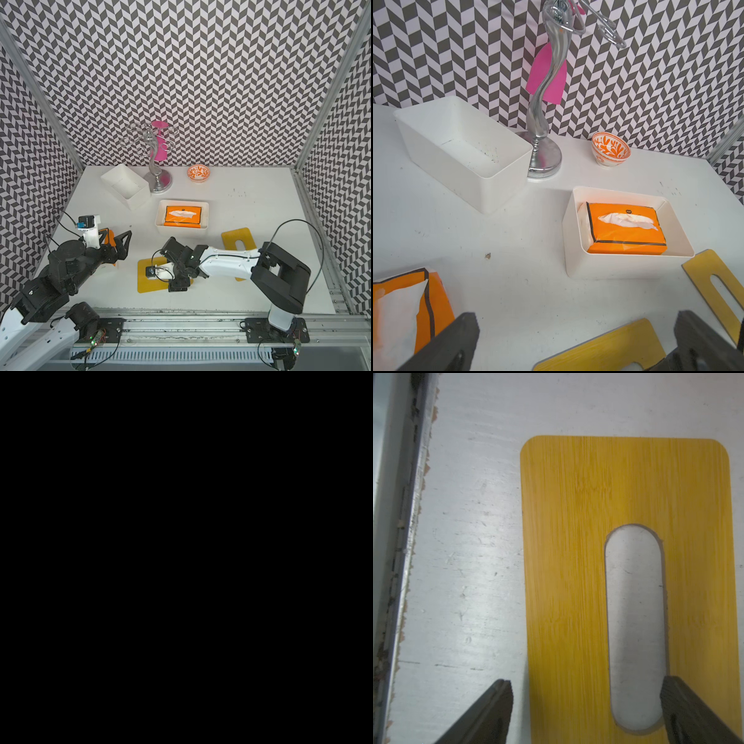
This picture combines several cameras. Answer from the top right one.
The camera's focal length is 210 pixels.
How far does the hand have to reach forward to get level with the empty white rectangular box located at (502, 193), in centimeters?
Around 30.4 centimeters to go.

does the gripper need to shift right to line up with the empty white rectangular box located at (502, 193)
no

